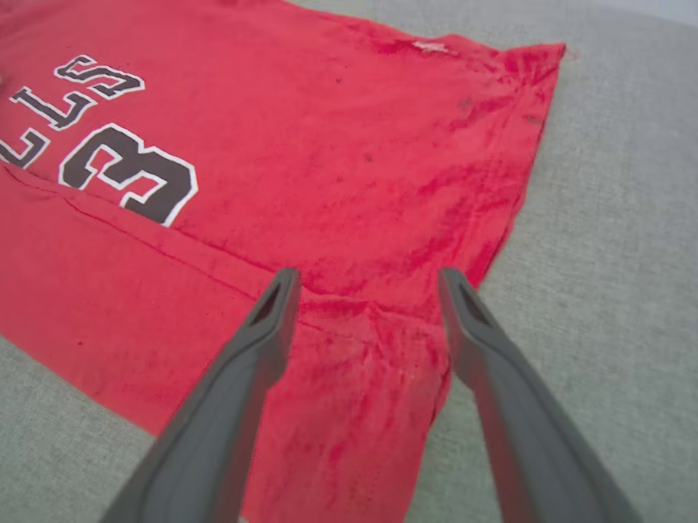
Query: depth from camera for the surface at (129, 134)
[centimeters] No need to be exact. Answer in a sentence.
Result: The surface at (129, 134) is at a depth of 20cm.
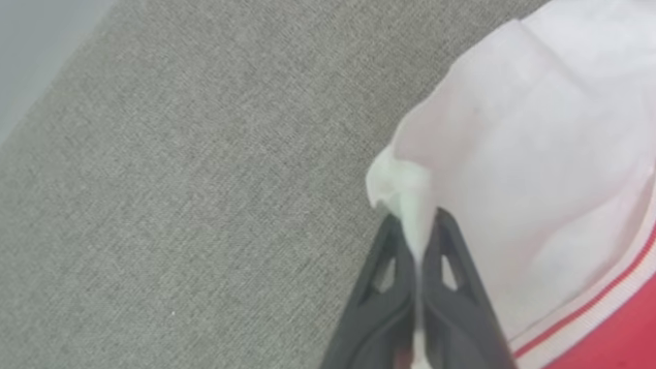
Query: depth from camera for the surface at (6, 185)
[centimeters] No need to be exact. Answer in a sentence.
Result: The surface at (6, 185) is at a depth of 26cm.
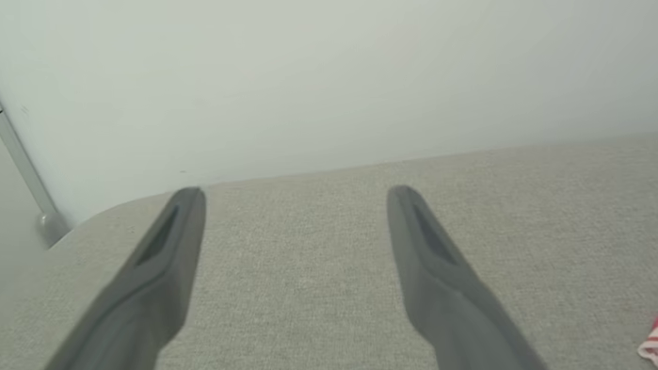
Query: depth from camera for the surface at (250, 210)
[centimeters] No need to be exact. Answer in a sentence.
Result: The surface at (250, 210) is at a depth of 45cm.
